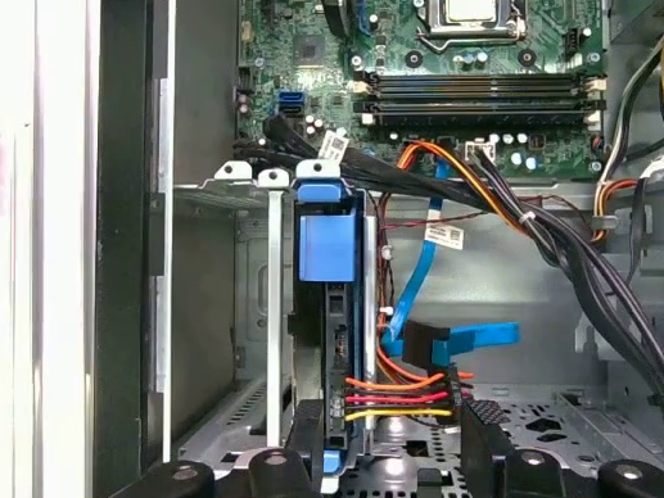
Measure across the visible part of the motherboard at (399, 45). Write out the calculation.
Actual size: about 24.6 cm
Edge pixels: (240, 45), (604, 45)
Size in pixels = 604 - 240 = 364 px
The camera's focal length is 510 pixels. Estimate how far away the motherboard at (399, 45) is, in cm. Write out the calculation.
Depth = focal length * actual size / size in pixels = 510 * 24.6 / 364 = 34.5 cm
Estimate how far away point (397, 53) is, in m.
0.346
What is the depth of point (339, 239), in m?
0.203
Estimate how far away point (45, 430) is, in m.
0.372
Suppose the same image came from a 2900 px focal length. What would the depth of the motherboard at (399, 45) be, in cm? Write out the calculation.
Depth = focal length * actual size / size in pixels = 2900 * 24.6 / 364 = 196.0 cm
